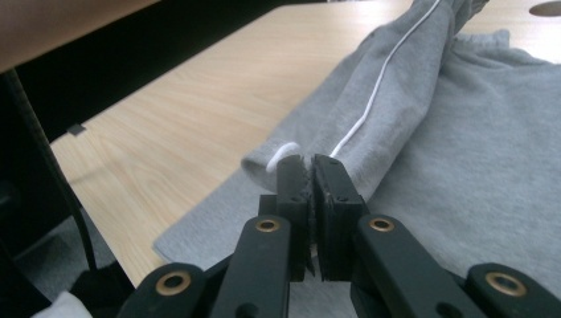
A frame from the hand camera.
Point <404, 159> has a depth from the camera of 0.231 m.
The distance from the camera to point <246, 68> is 0.457 m.
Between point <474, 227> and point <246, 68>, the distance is 0.378 m.
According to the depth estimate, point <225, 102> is 0.391 m from the camera.
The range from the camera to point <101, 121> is 0.465 m.
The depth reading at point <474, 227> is 0.176 m.
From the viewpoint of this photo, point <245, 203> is 0.244 m away.
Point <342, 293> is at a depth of 0.170 m.
